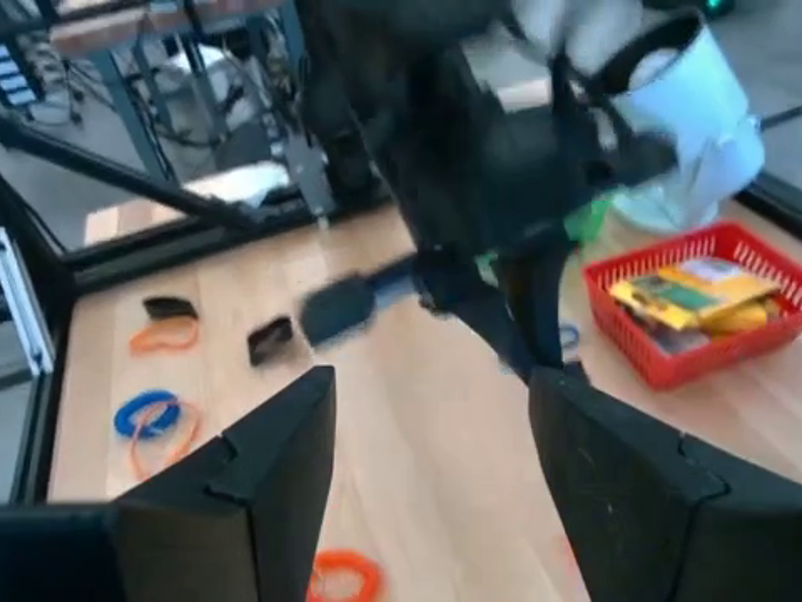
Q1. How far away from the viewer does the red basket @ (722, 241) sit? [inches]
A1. 18.8 in, roughly.

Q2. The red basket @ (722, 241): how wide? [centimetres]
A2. Probably around 15.6 cm.

